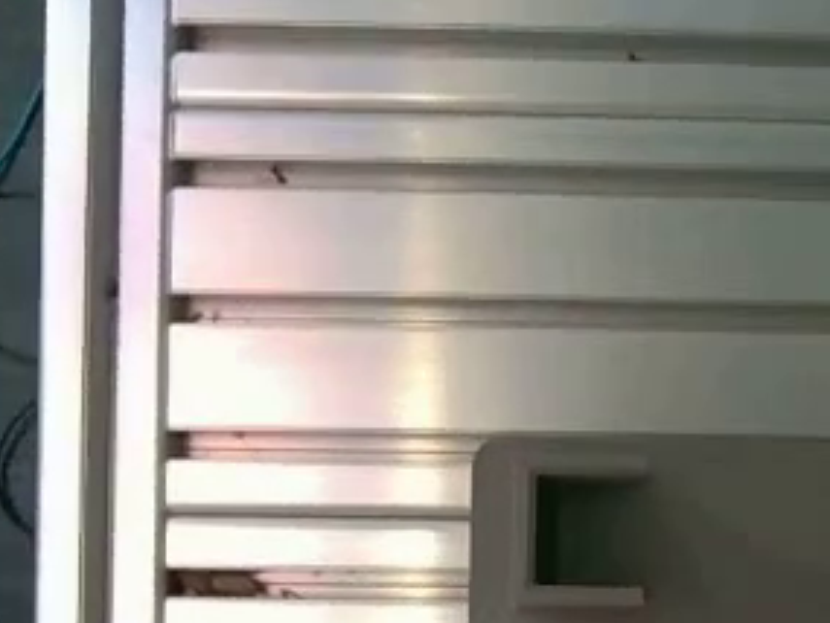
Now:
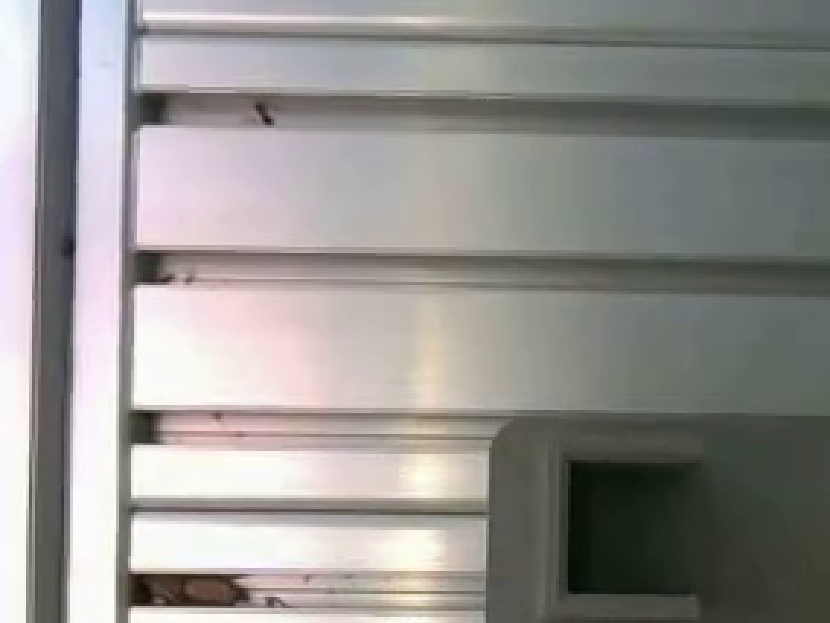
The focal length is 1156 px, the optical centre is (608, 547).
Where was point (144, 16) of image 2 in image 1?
[177, 93]
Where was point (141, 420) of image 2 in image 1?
[174, 438]
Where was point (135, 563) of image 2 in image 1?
[169, 560]
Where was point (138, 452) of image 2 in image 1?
[172, 466]
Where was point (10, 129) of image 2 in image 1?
[63, 190]
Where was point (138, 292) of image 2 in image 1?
[172, 330]
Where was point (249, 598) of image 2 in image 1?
[266, 590]
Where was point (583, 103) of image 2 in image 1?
[553, 167]
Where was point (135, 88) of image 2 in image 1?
[170, 155]
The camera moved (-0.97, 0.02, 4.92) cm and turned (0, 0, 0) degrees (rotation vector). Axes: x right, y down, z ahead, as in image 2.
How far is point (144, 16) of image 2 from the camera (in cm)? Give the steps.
In image 1: (177, 93)
Lens distortion: small
With the camera's turn undone = (177, 93) rotated by (0, 0, 0) degrees = (177, 93)
Shift in y = 93 - 16 = 77 px
Pixels from centre = 93 - 547 = -454 px
Depth = (focal length * move down - pixels from centre * move ahead) / shift = (1156 * 0.02 - (-454) * 4.92) / 77 = (23.12 - (-2233.68)) / 77 = 2256.8 / 77 = 29.3 cm
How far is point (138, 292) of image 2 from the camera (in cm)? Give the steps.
In image 1: (172, 330)
Lens distortion: small
With the camera's turn undone = (172, 330) rotated by (0, 0, 0) degrees = (172, 330)
Shift in y = 330 - 292 = 38 px
Pixels from centre = 330 - 547 = -217 px
Depth = (focal length * move down - pixels from centre * move ahead) / shift = (1156 * 0.02 - (-217) * 4.92) / 38 = (23.12 - (-1067.64)) / 38 = 1090.76 / 38 = 28.7 cm
